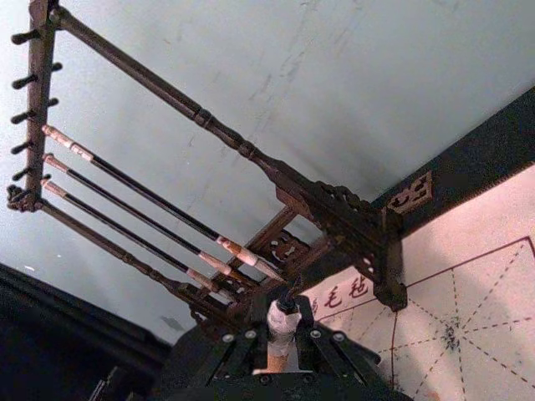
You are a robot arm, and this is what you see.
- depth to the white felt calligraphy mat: 0.190 metres
